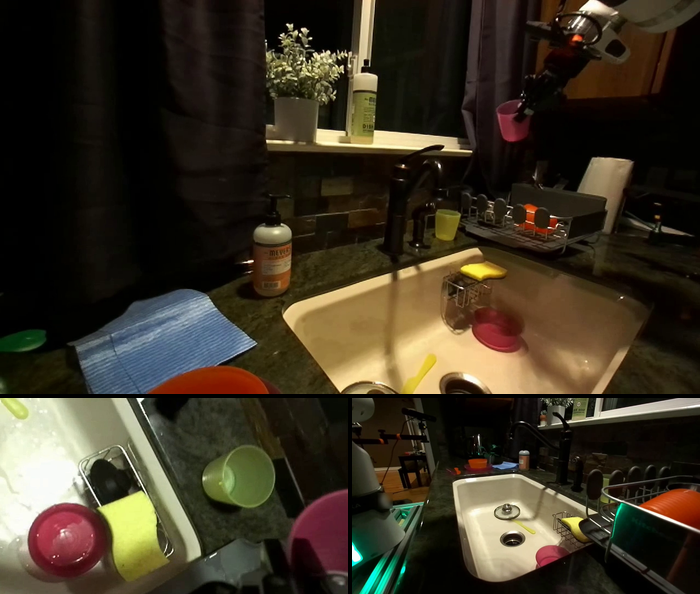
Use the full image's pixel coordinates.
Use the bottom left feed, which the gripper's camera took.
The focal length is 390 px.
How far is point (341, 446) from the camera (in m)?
0.451
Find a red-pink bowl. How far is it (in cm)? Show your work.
Location: (66, 540)
Opposite edges: (43, 512), (92, 567)
Size in the image = √((92 − 43)² + (567 − 512)²) = 74 px
Real size ≈ 12.0 cm
Depth = focal length × real size / size in the image = 390 × 12.0 / 74 = 63.2 cm
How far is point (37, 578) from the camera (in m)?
0.651
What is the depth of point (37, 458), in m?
0.648
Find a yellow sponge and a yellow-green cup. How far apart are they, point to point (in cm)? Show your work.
Yellow sponge: at (135, 536), depth ≈ 55.9 cm
Yellow-green cup: at (241, 477), depth ≈ 52.3 cm
Difference across the image ≈ 16.9 cm
Depth difference = 55.9 − 52.3 = 3.6 cm
Straight-line distance = √(difference across the image² + depth difference²) = √(16.9² + 3.6²) = 17.3 cm
